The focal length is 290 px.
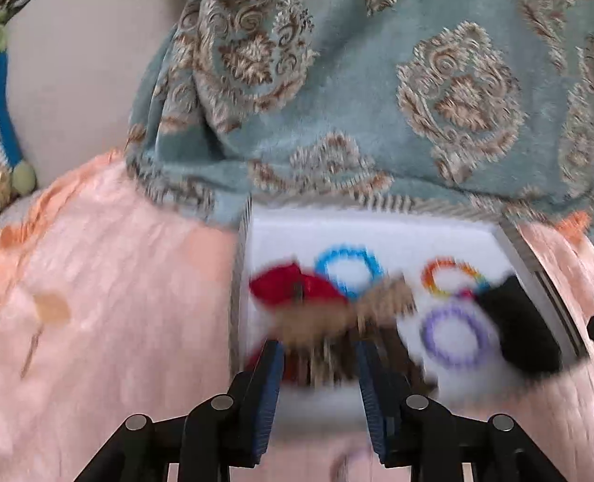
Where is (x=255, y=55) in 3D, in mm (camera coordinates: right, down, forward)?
(-62, -258, 339)

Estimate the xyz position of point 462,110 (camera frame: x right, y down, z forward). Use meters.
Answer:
(0.230, -0.197, 0.339)

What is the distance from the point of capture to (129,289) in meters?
0.23

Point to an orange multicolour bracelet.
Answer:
(451,277)

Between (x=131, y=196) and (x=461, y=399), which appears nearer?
(x=461, y=399)

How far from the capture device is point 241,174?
0.36 metres

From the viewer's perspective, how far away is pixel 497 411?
0.523 ft

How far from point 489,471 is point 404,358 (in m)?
0.15

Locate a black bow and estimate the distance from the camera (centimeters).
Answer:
(518, 328), 19.5 centimeters

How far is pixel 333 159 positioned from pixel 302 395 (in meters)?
0.29

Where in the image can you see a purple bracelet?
[455, 336]

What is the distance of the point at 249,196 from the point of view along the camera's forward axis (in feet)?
0.93

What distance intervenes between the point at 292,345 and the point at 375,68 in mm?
353

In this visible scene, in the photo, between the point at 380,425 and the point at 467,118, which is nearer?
the point at 380,425

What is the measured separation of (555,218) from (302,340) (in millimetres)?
490

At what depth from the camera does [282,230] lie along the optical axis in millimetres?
298

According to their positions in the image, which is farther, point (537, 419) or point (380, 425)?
point (537, 419)

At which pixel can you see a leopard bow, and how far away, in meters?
(345, 314), 0.189 meters

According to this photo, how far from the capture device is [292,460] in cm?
14.2

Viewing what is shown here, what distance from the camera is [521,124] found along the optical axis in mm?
324

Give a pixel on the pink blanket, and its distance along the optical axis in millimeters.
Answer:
(84, 310), 217 millimeters

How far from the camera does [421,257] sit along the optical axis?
286mm

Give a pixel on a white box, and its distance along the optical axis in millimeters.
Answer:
(368, 235), 303 millimeters
